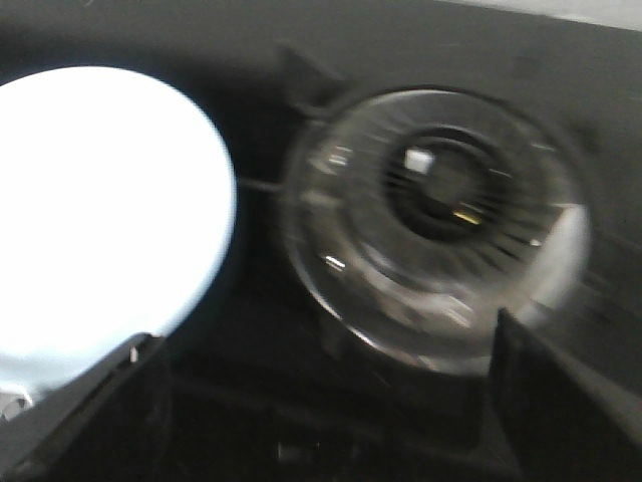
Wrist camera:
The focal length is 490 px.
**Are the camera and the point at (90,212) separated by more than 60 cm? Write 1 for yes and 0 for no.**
0

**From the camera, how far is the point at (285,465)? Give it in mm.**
233 mm, roughly.

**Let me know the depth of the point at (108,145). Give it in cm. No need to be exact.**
Close to 30 cm.

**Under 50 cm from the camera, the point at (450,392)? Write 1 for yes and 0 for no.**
1

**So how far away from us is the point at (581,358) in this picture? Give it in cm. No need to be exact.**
It's roughly 25 cm from the lens.

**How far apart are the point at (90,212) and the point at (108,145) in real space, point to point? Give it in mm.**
Around 45 mm, point to point.

